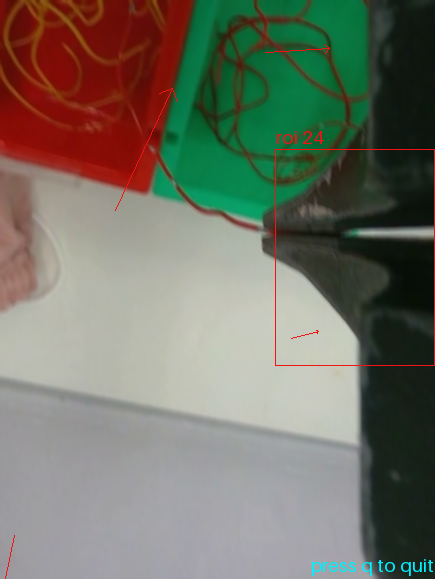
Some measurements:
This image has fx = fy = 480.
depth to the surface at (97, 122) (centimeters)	29
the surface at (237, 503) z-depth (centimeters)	45
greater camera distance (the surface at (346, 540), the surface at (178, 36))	surface at (346, 540)
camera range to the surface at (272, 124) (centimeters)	31
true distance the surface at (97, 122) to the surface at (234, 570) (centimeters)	36
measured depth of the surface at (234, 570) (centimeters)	41
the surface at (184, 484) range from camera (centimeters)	45
